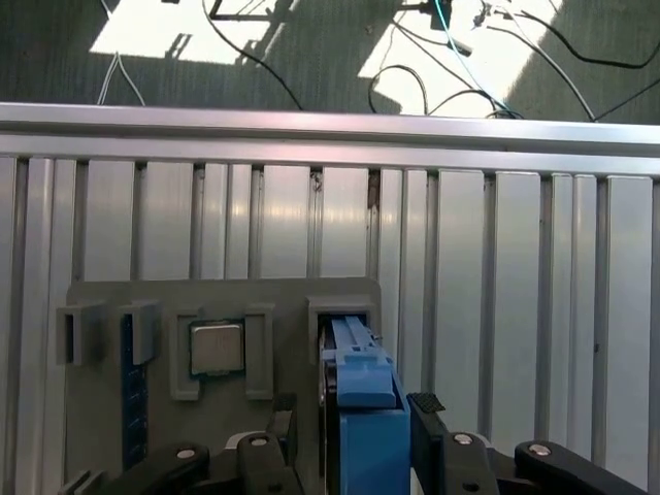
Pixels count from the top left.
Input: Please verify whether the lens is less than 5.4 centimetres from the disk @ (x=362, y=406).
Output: nope
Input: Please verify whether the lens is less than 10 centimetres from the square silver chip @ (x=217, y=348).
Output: nope
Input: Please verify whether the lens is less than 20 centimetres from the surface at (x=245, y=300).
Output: nope
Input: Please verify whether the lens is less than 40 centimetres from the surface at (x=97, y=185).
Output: yep
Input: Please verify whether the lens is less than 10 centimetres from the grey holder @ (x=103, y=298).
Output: nope
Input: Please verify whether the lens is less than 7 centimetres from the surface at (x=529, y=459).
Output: nope
